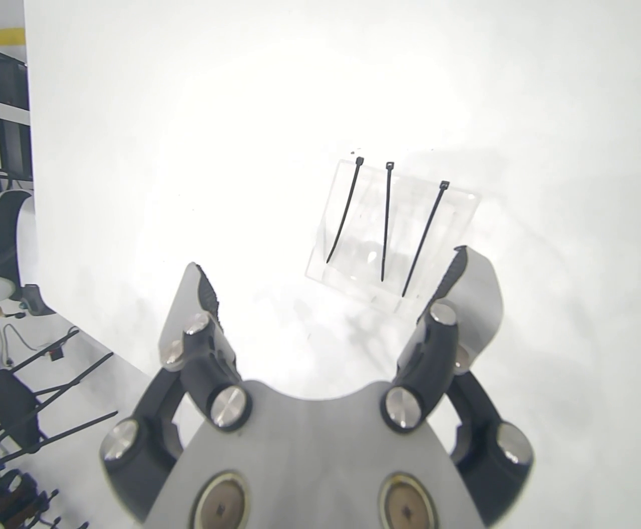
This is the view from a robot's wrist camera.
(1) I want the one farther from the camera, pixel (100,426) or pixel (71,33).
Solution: Pixel (100,426).
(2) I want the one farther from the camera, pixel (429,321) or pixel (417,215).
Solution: Pixel (417,215).
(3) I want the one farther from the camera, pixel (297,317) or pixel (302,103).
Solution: Pixel (297,317).
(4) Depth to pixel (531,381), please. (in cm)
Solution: ~17.0 centimeters.
